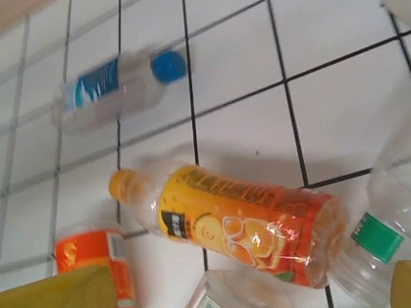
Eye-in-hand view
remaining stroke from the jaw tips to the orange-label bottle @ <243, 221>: 13.6cm
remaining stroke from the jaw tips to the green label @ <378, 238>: 10.9cm
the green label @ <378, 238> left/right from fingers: 7.7cm right
